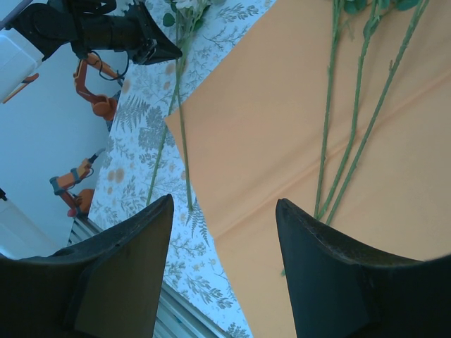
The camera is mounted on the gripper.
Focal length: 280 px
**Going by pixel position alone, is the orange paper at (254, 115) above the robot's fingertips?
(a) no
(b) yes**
b

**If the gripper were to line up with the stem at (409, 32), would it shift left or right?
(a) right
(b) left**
a

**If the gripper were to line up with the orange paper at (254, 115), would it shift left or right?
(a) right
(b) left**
a

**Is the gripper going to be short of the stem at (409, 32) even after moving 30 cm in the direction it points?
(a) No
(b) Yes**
a

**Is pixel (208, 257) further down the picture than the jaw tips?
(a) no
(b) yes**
b

